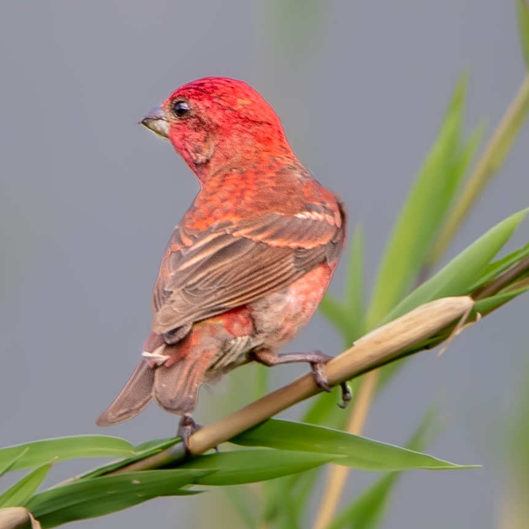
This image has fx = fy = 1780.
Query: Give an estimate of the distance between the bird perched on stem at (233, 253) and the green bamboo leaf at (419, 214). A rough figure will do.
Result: 4 inches
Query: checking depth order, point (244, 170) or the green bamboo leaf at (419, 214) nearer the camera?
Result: the green bamboo leaf at (419, 214)
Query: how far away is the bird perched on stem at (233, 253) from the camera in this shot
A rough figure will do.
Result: 26 inches
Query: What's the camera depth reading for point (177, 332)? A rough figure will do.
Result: 23 inches
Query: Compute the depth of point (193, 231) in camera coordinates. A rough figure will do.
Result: 26 inches
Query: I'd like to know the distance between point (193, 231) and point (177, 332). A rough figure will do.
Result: 3 inches
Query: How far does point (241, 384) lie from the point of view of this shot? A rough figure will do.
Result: 25 inches
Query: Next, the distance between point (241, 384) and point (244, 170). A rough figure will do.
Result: 5 inches
